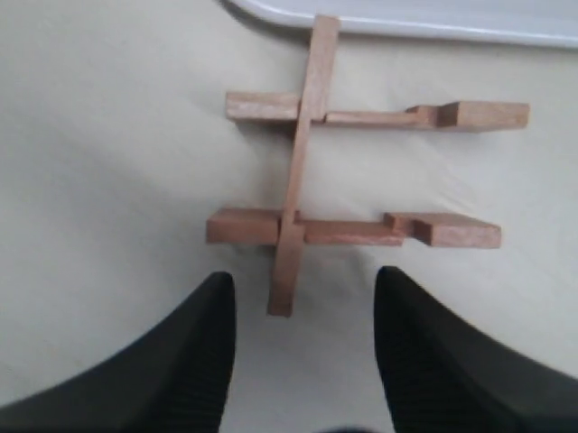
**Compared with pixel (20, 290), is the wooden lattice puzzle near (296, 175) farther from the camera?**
no

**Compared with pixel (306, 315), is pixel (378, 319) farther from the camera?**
no

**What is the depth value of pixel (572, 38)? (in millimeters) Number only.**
132

